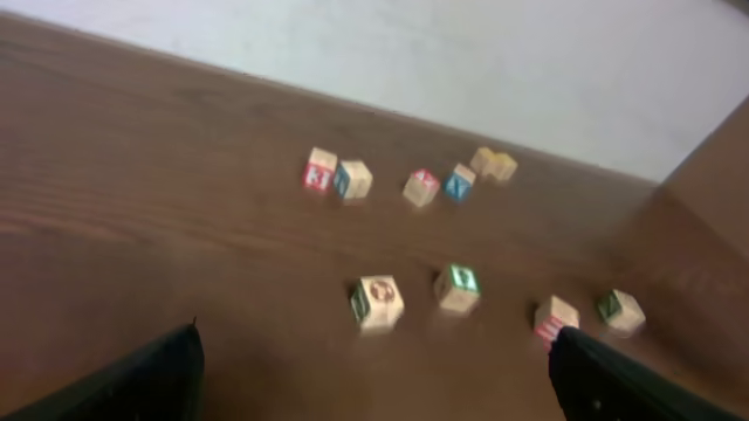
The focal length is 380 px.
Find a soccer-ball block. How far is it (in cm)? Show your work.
Pixel: (376, 297)
Edges: (376, 276), (376, 330)
Span in the image = 330 − 276 = 54 px
True span ≈ 4.4 cm
Distance from the camera = focal length × true span / span in the image = 380 × 4.4 / 54 = 31.0 cm
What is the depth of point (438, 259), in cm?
40.9
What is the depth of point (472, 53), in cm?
61.0
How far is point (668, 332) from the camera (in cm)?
47.0
